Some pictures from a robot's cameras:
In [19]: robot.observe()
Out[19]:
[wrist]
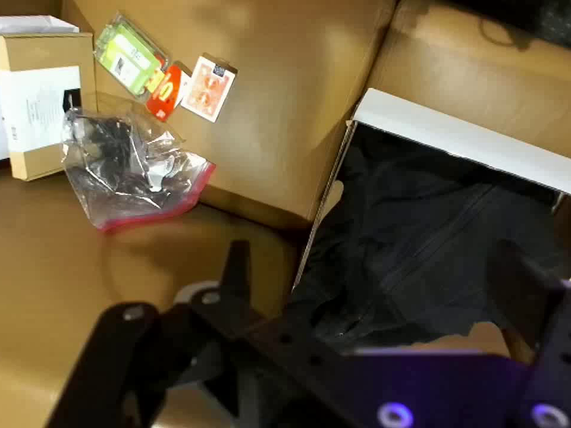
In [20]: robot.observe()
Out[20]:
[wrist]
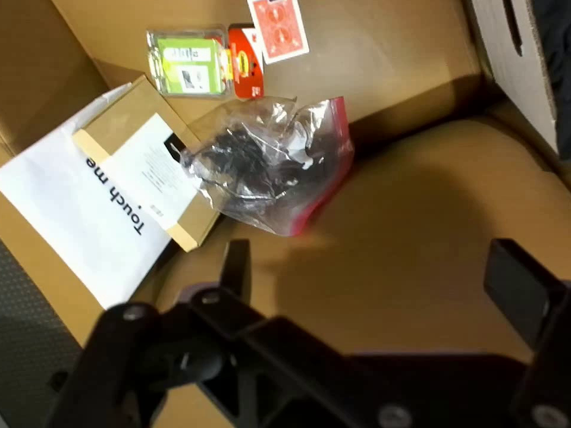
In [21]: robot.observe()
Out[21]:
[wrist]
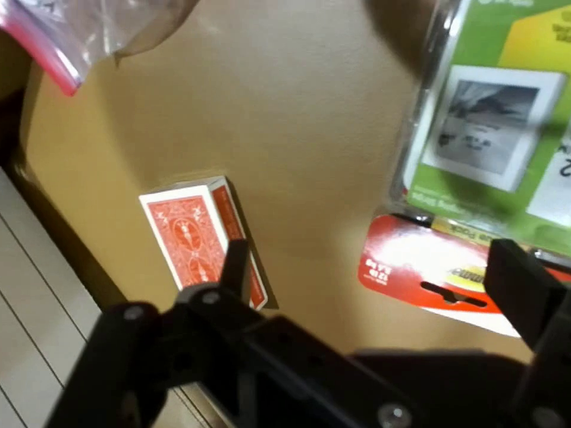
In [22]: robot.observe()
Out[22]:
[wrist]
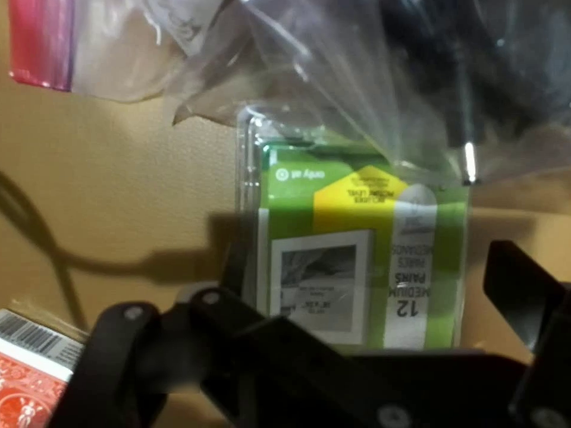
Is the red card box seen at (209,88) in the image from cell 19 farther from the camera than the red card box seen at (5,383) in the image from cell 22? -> yes
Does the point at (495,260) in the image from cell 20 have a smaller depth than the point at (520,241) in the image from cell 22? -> yes
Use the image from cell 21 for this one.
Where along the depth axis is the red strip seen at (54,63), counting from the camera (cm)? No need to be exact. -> 31
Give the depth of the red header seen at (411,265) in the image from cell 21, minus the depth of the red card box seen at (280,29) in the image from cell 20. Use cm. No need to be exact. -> -39
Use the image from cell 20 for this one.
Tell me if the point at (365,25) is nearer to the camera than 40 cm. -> no
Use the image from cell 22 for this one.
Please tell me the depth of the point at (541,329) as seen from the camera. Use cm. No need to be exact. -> 13
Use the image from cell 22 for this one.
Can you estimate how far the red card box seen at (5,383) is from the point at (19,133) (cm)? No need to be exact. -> 11
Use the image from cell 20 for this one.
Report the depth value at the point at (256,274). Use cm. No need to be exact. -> 59
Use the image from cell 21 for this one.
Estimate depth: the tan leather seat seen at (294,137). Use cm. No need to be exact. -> 24
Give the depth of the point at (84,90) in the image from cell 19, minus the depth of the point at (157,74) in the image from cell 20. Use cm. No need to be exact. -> 12
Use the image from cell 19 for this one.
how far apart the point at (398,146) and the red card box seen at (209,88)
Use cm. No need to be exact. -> 35
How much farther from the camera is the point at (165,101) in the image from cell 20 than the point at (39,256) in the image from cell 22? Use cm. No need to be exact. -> 52
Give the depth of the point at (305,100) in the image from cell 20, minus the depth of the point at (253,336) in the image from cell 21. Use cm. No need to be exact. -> 60
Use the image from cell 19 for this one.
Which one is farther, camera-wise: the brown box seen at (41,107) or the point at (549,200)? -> brown box seen at (41,107)
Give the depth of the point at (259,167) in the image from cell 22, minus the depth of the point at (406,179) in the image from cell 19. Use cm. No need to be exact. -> -50
